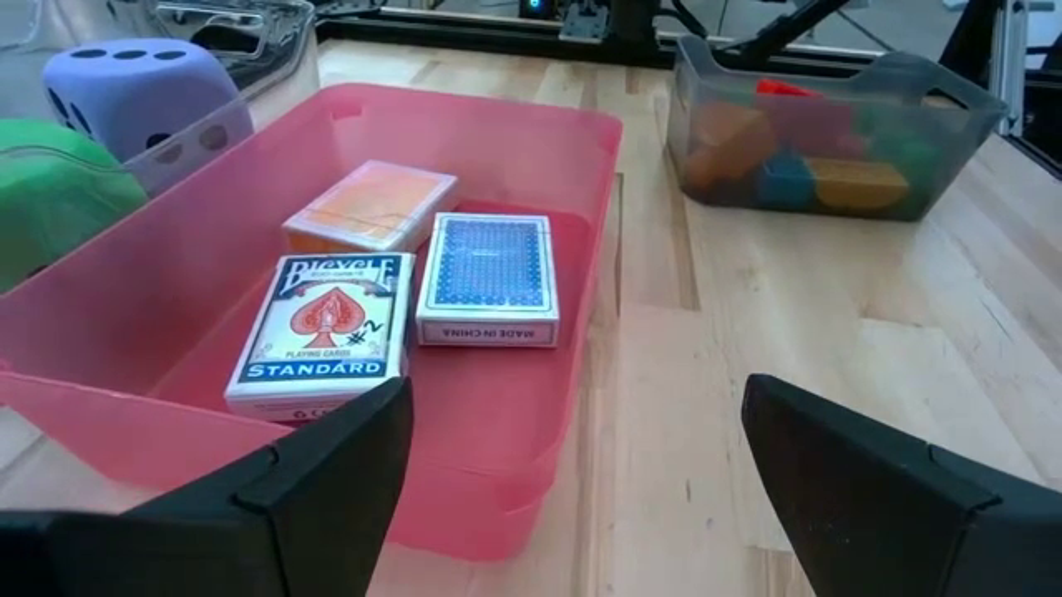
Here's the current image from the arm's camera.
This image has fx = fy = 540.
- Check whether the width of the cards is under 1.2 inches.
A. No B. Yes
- A
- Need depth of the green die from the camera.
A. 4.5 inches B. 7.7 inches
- B
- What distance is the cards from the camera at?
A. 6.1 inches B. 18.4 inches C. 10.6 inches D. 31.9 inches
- C
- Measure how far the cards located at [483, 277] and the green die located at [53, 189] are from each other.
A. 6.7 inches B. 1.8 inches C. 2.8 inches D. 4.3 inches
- A
